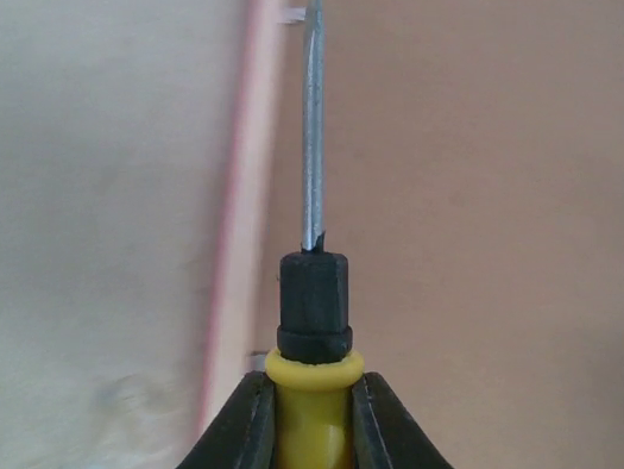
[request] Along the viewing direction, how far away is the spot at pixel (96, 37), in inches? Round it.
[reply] 8 in
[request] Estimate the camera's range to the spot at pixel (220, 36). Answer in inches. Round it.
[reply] 9 in
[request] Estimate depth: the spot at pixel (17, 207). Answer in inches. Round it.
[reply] 7 in
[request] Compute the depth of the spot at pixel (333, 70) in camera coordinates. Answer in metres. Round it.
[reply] 0.24 m
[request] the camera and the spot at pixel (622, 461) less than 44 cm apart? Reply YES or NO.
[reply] YES
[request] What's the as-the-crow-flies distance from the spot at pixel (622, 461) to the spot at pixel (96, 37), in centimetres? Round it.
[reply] 34 cm
